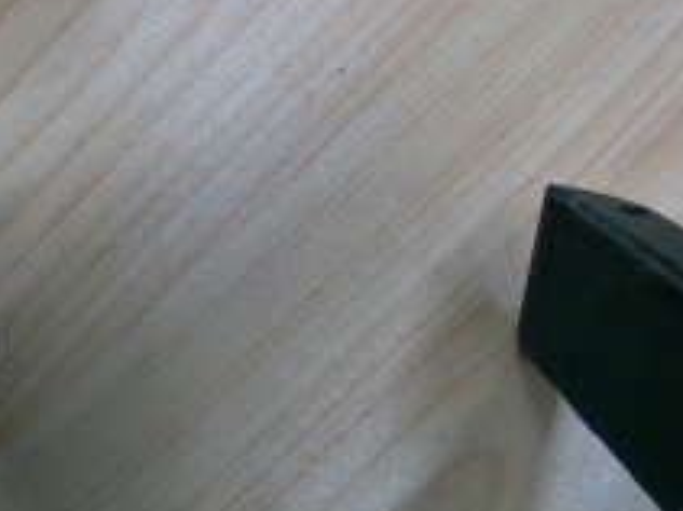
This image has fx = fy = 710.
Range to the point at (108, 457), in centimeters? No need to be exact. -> 9 centimeters
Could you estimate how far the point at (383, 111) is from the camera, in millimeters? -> 123 millimeters
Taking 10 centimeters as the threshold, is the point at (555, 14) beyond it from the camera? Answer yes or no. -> yes
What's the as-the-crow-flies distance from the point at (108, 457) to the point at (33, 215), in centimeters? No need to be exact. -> 4 centimeters
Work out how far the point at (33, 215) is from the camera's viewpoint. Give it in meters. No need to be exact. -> 0.10 meters
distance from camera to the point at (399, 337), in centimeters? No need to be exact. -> 11 centimeters
